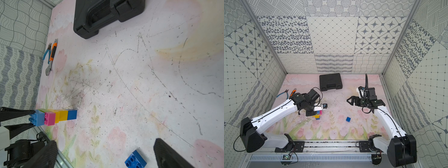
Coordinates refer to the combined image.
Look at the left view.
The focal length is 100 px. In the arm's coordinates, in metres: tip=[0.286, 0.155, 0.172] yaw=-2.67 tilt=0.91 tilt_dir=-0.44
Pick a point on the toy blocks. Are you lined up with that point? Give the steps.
Toy blocks: pixel (55, 116)
Spot straight below the gripper: (151, 126)
Offset right in the image ≈ -0.247 m
Offset up in the image ≈ 0.013 m
Image right, in the arm's axes = (cos(yaw), sin(yaw)) = (cos(-2.67), sin(-2.67)) = (-0.891, -0.454)
Image up, in the arm's axes = (-sin(yaw), cos(yaw)) = (0.454, -0.891)
Move = offset right · image right + offset up · image up = -0.247 · (-0.891, -0.454) + 0.013 · (0.454, -0.891) = (0.226, 0.101) m
New position = tip + move = (0.286, 0.155) + (0.226, 0.101) = (0.512, 0.256) m
Length of the move = √(0.226² + 0.101²) = 0.248 m
Lined up (within 0.02 m)? 0.248 ≥ 0.02, so no
